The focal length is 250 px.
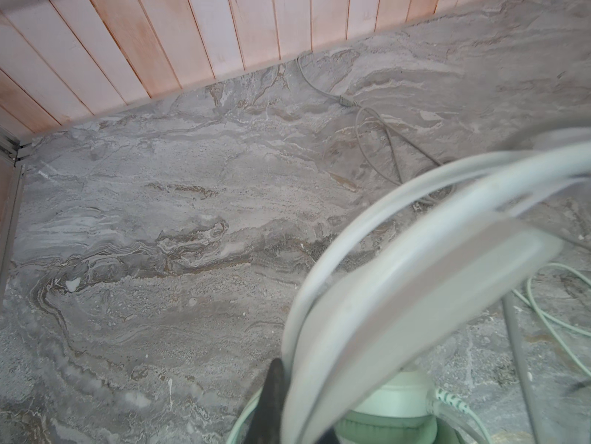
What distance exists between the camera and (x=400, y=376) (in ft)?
0.631

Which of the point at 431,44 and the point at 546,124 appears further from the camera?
the point at 431,44

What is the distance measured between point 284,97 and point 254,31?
140mm

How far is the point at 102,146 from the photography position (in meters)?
0.439

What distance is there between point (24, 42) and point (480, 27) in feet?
2.600

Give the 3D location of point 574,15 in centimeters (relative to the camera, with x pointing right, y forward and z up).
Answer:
(52.2, 49.3, 36.1)

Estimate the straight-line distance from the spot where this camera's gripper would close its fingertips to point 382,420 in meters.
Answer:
0.135

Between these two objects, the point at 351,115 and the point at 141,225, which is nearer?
the point at 141,225

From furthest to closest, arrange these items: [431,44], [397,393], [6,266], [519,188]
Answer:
[431,44] → [6,266] → [397,393] → [519,188]

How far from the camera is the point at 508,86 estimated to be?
17.01 inches

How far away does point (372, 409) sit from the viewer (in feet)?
0.593

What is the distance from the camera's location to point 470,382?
26.6 cm

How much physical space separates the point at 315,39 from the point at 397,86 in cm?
20.4

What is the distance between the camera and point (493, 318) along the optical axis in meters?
0.290

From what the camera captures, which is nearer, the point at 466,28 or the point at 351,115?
the point at 351,115

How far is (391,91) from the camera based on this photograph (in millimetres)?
445

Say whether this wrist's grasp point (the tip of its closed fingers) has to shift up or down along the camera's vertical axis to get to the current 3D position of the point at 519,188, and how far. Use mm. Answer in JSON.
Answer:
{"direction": "up", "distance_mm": 60}

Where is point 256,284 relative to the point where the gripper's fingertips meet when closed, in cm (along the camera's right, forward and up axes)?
(-4.8, 22.9, -2.3)

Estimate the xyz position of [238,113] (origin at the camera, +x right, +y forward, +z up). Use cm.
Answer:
(-10.3, 44.8, 18.0)

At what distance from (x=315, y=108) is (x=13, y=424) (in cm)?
56.6

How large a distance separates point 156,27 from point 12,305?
17.92 inches

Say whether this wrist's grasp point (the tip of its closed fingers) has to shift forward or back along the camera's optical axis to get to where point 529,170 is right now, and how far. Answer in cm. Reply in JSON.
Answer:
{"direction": "back", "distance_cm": 3.5}

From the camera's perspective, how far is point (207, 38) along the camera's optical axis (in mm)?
463

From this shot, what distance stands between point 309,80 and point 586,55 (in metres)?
0.473

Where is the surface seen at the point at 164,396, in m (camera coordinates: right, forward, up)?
(-0.150, 0.276, -0.186)

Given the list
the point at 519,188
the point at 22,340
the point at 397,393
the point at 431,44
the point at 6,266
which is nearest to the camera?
the point at 519,188

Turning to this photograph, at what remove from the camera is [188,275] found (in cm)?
33.2
